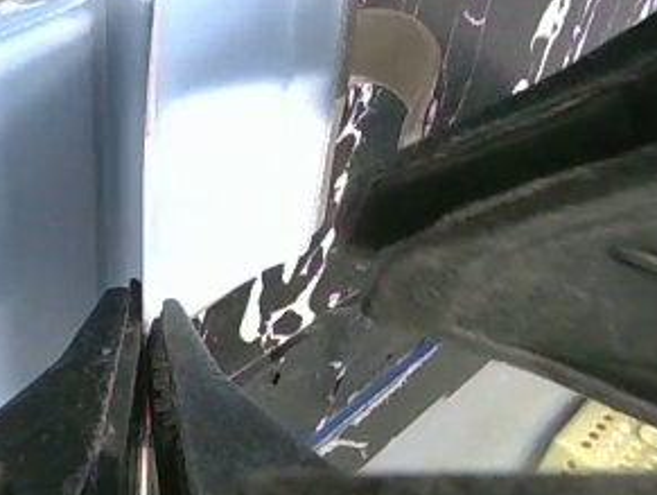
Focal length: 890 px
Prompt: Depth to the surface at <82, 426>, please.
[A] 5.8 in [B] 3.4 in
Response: B

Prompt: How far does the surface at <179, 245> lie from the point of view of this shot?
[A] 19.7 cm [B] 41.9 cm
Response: A

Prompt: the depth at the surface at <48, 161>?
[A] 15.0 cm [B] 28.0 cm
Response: A

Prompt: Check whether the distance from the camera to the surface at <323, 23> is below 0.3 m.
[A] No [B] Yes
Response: B

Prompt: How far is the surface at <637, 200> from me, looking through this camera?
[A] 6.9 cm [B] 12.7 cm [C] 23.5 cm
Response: B

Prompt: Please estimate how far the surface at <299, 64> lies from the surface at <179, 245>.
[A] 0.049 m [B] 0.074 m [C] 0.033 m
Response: A

